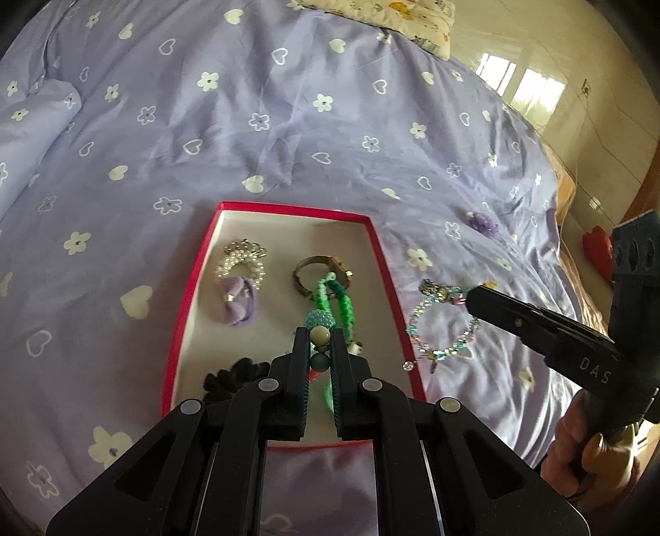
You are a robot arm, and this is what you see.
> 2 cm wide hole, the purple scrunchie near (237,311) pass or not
No
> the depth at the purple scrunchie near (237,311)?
22.5 cm
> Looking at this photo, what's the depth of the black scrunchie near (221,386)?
17.6 cm
